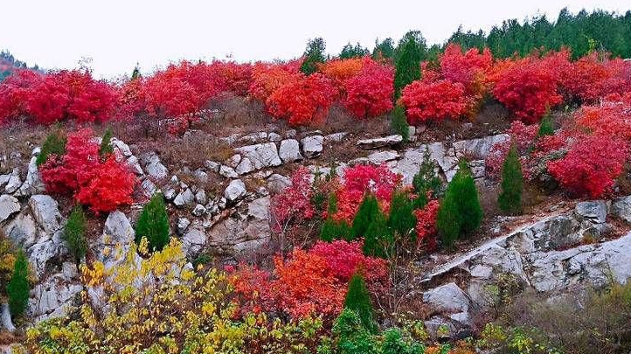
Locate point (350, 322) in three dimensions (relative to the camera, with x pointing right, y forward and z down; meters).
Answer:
(0.94, 15.06, 3.87)

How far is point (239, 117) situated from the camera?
34022mm

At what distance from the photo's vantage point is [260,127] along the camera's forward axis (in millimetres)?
32920

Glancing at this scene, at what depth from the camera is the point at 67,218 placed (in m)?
25.5

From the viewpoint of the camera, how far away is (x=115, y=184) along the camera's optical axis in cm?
2577

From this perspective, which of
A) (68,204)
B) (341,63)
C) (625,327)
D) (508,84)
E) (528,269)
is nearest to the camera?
(625,327)

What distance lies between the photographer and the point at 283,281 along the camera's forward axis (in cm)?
2028

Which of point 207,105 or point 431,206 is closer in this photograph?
point 431,206

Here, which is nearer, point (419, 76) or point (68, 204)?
point (68, 204)

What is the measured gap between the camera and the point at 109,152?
26431 mm

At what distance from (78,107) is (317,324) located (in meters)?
22.4

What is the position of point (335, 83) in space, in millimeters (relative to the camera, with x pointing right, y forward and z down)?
(1295, 36970, -6176)

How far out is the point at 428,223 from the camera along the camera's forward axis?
24.5 metres

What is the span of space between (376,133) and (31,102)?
1909 centimetres

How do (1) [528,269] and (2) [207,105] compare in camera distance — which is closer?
(1) [528,269]

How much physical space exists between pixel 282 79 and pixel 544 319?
22066mm

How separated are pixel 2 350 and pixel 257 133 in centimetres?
1666

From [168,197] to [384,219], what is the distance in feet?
36.5

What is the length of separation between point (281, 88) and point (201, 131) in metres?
5.23

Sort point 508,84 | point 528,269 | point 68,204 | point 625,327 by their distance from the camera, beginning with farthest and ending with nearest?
point 508,84, point 68,204, point 528,269, point 625,327

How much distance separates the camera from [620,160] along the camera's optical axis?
23.7m

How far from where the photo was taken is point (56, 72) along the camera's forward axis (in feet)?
105

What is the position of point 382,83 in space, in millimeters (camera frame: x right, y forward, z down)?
(4012, 33649, -5620)
